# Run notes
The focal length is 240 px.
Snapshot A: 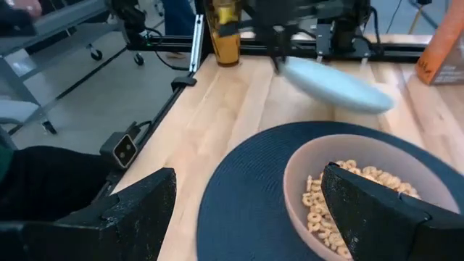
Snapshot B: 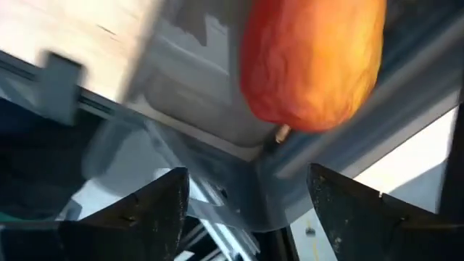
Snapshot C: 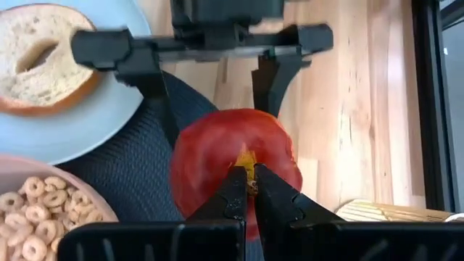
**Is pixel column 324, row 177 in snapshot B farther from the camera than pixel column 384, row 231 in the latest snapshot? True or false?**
True.

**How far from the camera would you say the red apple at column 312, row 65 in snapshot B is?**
3.6 inches.

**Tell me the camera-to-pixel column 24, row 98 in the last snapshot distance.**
7.5 inches.

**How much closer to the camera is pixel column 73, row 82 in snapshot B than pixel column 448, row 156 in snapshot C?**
4.3 inches.

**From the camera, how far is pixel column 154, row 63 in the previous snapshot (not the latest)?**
6.5 inches.

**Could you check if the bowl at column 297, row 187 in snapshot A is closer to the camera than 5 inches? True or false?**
False.

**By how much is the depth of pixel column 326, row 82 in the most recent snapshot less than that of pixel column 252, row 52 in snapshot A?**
15.2 inches.

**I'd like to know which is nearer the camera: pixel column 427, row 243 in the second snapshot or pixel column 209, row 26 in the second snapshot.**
Pixel column 427, row 243 in the second snapshot.

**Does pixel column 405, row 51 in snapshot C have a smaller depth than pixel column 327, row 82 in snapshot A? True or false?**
True.

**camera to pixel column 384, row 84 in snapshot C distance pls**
11.3 inches.

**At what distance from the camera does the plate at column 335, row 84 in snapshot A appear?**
14.6 inches.

